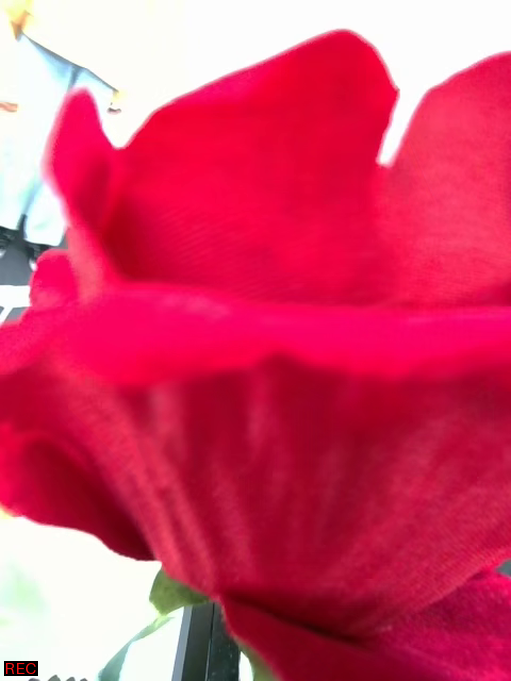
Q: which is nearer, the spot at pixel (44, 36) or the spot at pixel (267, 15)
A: The spot at pixel (44, 36)
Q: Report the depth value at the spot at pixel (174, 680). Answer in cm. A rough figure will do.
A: Around 40 cm
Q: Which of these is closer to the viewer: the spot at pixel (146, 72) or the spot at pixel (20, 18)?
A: The spot at pixel (20, 18)
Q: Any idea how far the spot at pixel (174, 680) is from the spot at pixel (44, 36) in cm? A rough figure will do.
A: Around 163 cm
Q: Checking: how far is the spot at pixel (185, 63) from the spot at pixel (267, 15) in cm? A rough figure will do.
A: Around 38 cm
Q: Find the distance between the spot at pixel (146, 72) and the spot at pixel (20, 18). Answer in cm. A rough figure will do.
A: Around 39 cm
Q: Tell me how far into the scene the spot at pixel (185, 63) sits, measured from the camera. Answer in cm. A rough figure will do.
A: Around 167 cm
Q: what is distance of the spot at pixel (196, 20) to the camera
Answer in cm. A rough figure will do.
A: Around 158 cm
